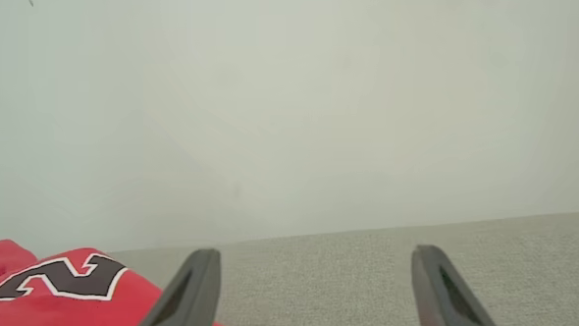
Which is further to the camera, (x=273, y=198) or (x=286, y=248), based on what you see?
(x=273, y=198)

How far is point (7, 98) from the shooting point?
2.075 ft

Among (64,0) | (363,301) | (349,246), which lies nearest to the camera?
(363,301)

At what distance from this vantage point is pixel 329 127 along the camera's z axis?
1.945 ft

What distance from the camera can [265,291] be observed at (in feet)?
1.186

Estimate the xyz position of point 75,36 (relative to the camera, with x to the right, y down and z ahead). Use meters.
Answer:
(-0.243, -0.140, 0.603)

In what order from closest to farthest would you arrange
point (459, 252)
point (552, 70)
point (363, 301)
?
1. point (363, 301)
2. point (459, 252)
3. point (552, 70)

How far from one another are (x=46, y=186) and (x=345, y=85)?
406 mm

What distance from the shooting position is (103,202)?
2.141 ft

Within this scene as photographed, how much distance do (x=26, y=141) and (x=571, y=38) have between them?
65.9cm

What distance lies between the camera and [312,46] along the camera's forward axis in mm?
573

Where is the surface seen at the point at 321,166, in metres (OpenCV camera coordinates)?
(0.040, 0.004, 0.606)

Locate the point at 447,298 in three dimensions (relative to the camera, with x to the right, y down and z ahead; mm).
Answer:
(31, 26, 90)

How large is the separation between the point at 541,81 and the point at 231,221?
0.411m

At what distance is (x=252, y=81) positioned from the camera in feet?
1.937

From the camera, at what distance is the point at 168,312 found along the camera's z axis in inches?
3.62

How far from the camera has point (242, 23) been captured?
57.6 centimetres

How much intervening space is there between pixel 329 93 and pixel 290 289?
0.949 feet

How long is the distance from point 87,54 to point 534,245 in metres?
0.526

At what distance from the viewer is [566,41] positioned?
53.6 cm

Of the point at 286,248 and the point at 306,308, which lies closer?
the point at 306,308

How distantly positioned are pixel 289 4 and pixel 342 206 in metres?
0.240
